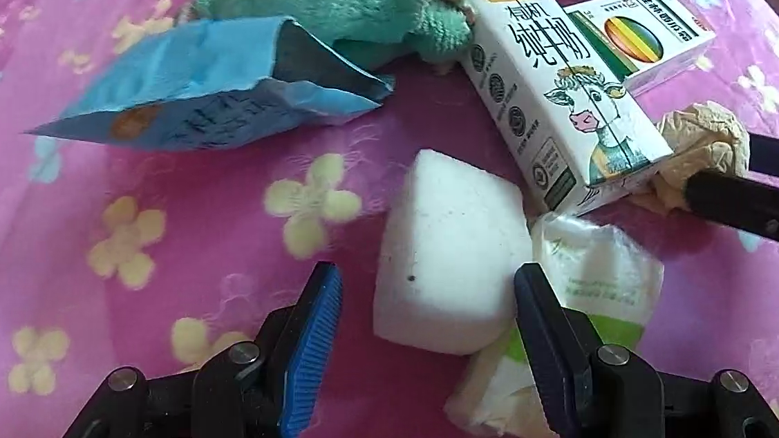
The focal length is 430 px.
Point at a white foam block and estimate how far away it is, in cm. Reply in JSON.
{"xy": [457, 240], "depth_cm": 11.8}
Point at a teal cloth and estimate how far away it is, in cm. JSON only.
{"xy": [372, 6], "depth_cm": 14.5}
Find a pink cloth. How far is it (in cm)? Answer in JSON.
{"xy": [119, 268], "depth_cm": 13.4}
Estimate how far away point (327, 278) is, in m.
0.109
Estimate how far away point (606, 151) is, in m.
0.138
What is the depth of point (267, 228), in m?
0.151
